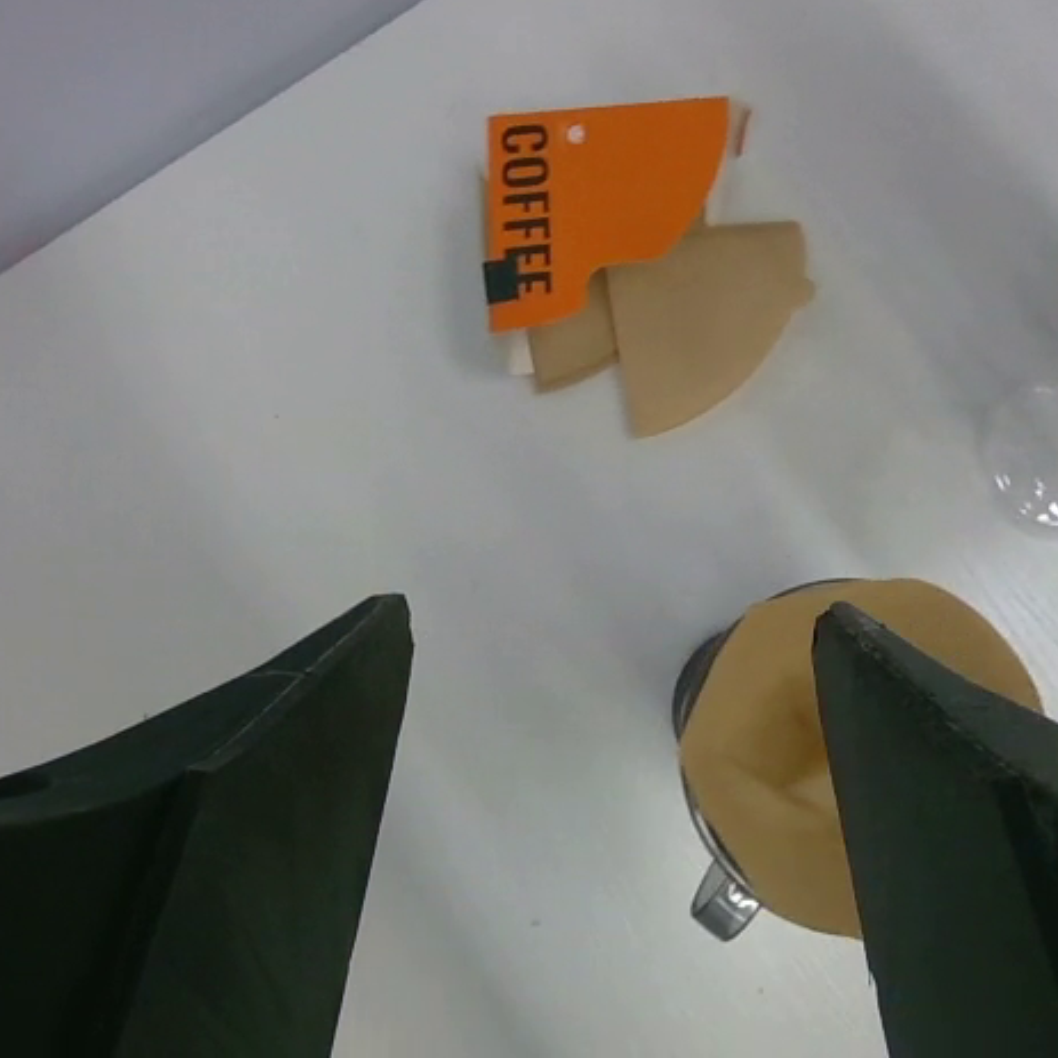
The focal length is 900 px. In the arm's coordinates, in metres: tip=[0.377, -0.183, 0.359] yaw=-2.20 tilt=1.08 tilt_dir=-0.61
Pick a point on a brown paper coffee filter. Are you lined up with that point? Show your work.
Brown paper coffee filter: at (755, 759)
Spot straight below the gripper: (638, 680)
Gap right in the image ≈ 0.037 m
Gap up in the image ≈ -0.029 m
Image right, in the arm's axes = (cos(yaw), sin(yaw)) = (cos(-2.20), sin(-2.20)) = (-0.589, -0.808)
Image up, in the arm's axes = (-sin(yaw), cos(yaw)) = (0.808, -0.589)
Move = gap right × image right + gap up × image up = 0.037 × (-0.589, -0.808) + (-0.029) × (0.808, -0.589) = (-0.045, -0.013) m
New position = tip + move = (0.377, -0.183) + (-0.045, -0.013) = (0.332, -0.196) m
Length of the move = √((-0.045)² + (-0.013)²) = 0.047 m
Lined up (within 0.02 m)? 0.047 ≥ 0.02, so no
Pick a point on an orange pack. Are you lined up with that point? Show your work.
Orange pack: at (597, 188)
Spot straight below the gripper: (638, 680)
Gap right in the image ≈ -0.017 m
Gap up in the image ≈ 0.248 m
Image right, in the arm's axes = (cos(yaw), sin(yaw)) = (cos(-2.20), sin(-2.20)) = (-0.589, -0.808)
Image up, in the arm's axes = (-sin(yaw), cos(yaw)) = (0.808, -0.589)
Move = gap right × image right + gap up × image up = -0.017 × (-0.589, -0.808) + 0.248 × (0.808, -0.589) = (0.210, -0.132) m
New position = tip + move = (0.377, -0.183) + (0.210, -0.132) = (0.587, -0.315) m
Length of the move = √(0.210² + (-0.132)²) = 0.248 m
Lined up (within 0.02 m)? 0.248 ≥ 0.02, so no
